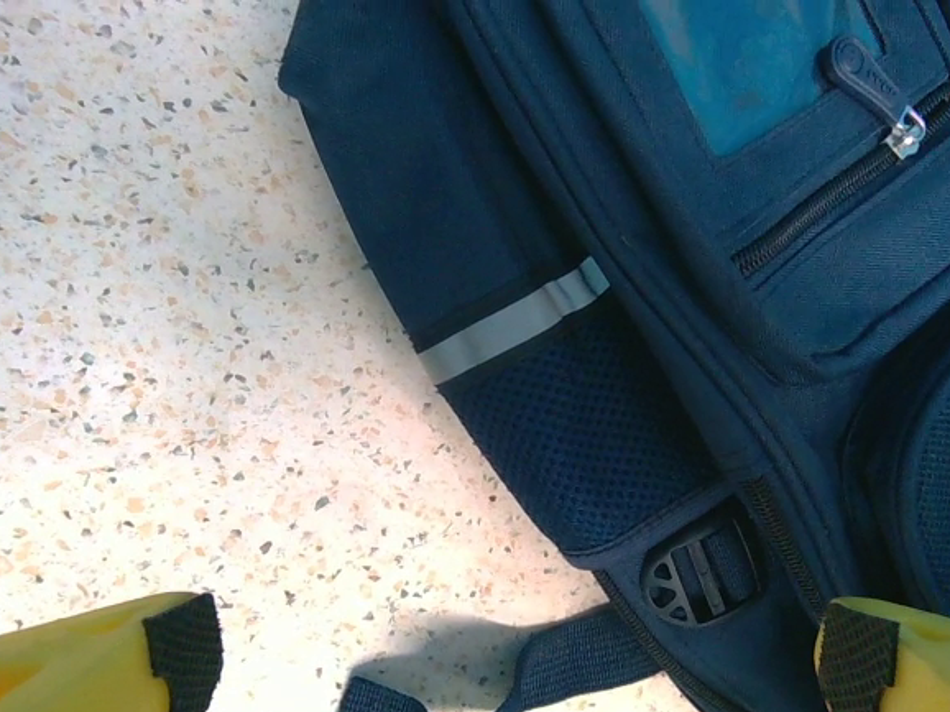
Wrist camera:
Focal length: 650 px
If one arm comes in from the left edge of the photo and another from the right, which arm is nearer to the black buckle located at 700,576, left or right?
right
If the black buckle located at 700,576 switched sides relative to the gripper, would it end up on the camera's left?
yes
